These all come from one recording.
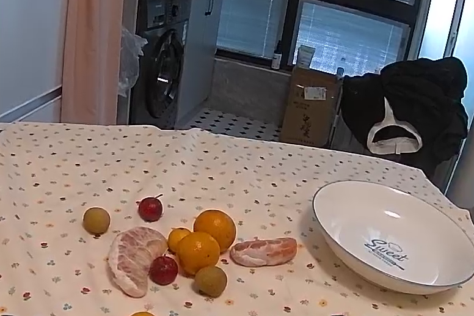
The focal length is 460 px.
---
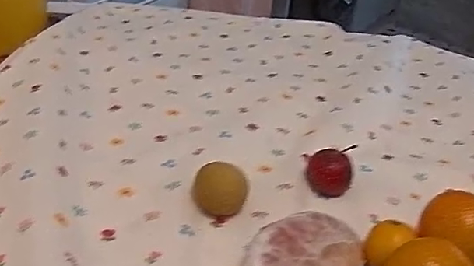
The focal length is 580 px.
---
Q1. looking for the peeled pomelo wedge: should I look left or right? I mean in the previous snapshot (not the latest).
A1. Left.

